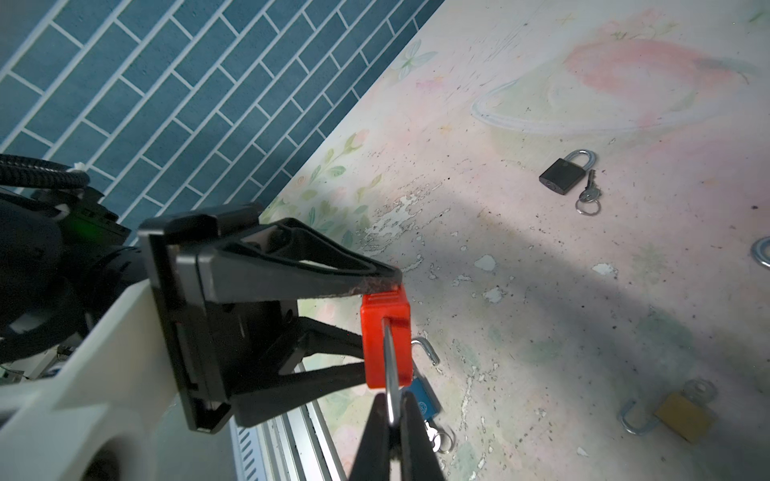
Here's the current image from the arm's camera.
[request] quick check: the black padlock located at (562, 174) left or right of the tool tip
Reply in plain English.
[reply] From the hand's current position, the black padlock located at (562, 174) is to the right.
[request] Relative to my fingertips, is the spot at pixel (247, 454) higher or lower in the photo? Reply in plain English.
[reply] The spot at pixel (247, 454) is lower in the photo.
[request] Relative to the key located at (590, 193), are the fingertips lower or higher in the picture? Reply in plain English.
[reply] In the picture, the fingertips appear lower than the key located at (590, 193).
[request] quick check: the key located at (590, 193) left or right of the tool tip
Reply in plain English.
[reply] From the hand's current position, the key located at (590, 193) is to the right.
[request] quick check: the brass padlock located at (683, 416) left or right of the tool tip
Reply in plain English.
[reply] From the hand's current position, the brass padlock located at (683, 416) is to the right.
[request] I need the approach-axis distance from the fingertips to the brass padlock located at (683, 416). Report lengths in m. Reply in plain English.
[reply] In the gripper's forward direction, the gap from the tips to the brass padlock located at (683, 416) measures 0.047 m.
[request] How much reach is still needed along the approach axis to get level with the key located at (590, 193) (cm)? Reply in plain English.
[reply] The forward offset of the key located at (590, 193) from the gripper's fingertips along the approach axis is 20.1 cm.
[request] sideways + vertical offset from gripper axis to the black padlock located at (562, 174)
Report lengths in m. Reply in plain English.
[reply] Aligning the claw with the black padlock located at (562, 174) in the gripper frame takes 0.182 m to the right and 0.028 m up.
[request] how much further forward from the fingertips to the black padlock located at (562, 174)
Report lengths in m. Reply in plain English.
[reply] The along-axis distance from the fingertips to the black padlock located at (562, 174) works out to 0.223 m.
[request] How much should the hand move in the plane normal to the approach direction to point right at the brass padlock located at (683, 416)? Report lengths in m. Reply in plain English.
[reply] Aligning the claw with the brass padlock located at (683, 416) in the gripper's own frame takes 0.190 m to the right and 0.079 m down.
